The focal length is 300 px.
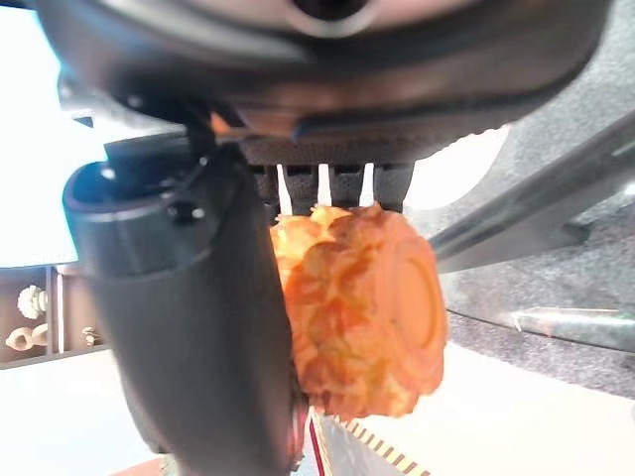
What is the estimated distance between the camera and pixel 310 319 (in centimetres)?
9.0

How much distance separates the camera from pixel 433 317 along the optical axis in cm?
10.5

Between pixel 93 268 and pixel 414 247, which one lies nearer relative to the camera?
pixel 93 268

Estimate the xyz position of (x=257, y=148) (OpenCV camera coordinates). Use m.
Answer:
(-0.013, -0.023, 0.068)

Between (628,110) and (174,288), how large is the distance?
30.6 cm

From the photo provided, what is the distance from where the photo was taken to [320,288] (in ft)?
0.306

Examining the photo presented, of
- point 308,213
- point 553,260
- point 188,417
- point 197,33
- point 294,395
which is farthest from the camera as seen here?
point 553,260

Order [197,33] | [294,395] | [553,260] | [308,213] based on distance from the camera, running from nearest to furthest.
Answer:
[197,33]
[294,395]
[308,213]
[553,260]

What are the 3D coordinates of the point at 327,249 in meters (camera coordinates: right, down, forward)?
(0.004, 0.000, 0.098)

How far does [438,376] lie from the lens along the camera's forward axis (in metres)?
0.101

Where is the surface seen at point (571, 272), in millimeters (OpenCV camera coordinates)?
(218, 21, 255)

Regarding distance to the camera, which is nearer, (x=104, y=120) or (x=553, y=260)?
(x=104, y=120)

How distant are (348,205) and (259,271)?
7.4 centimetres

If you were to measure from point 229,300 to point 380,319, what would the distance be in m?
0.050

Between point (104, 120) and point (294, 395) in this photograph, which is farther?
point (294, 395)

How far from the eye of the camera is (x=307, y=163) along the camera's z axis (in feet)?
0.265

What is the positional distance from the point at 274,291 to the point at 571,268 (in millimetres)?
295

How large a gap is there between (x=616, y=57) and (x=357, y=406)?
0.296 metres

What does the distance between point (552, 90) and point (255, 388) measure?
0.256 feet

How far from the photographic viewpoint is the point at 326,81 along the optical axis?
4.5 centimetres

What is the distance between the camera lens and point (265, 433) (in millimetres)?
76

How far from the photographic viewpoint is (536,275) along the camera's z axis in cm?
28.0

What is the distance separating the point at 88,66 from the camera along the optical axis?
4.1 centimetres
